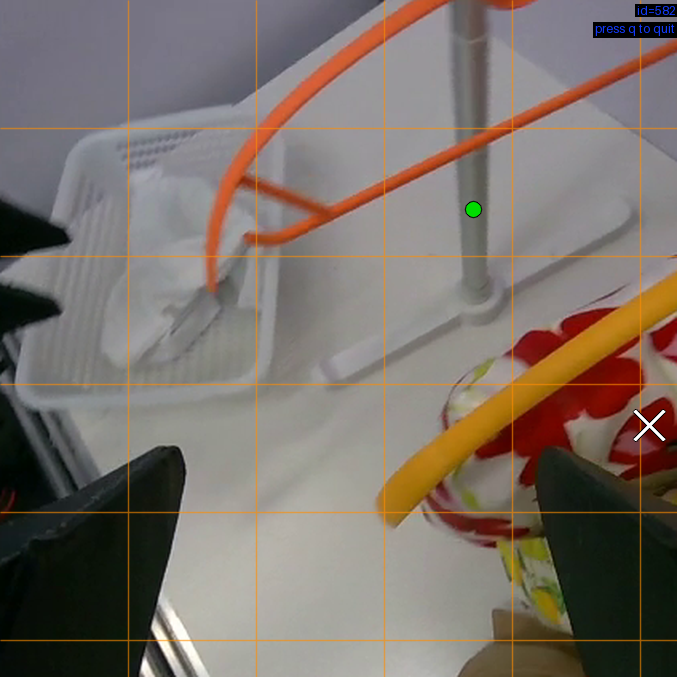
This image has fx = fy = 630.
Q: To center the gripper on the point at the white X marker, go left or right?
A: Right.
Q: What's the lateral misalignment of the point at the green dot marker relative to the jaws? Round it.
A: Right 9 cm.
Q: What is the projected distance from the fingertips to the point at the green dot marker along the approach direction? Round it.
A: 33 cm.
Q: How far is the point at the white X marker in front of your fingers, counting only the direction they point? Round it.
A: 6 cm.
